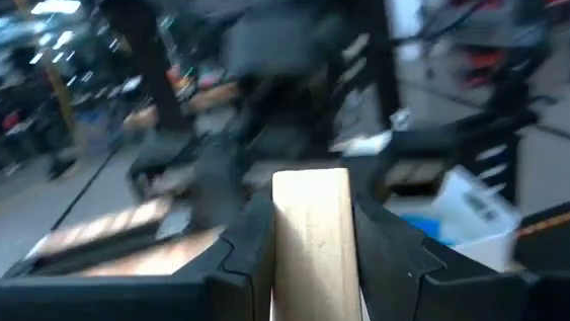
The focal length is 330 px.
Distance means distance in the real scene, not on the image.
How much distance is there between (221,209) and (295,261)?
98 millimetres

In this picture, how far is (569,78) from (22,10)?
531.7 cm

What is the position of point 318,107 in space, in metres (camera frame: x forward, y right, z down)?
(0.193, 0.020, -0.031)

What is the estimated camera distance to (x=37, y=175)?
12.941 ft

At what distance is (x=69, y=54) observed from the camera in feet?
12.100

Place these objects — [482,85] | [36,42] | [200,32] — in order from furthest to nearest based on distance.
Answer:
[36,42], [482,85], [200,32]

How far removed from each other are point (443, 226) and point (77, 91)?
441.1 cm

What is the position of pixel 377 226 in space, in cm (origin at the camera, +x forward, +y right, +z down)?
(8.1, 2.2, 1.6)

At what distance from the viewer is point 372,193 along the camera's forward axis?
172 millimetres

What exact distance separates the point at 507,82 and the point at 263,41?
562mm

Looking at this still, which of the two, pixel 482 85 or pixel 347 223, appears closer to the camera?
pixel 347 223

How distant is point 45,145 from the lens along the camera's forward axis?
3946 millimetres

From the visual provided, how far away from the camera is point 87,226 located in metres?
0.719

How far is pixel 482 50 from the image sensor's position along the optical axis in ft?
9.074

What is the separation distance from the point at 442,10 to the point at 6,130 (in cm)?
492.9

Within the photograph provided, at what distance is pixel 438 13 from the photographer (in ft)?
9.577

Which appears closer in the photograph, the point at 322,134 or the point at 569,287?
the point at 569,287

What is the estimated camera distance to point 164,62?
1.578ft

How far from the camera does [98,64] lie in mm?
3770

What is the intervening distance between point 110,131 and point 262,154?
441.7 cm

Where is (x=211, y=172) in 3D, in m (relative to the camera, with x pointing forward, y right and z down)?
(0.185, -0.042, 0.007)

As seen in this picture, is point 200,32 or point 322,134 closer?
point 322,134

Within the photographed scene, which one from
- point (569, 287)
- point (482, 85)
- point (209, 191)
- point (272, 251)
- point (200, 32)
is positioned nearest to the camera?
point (569, 287)
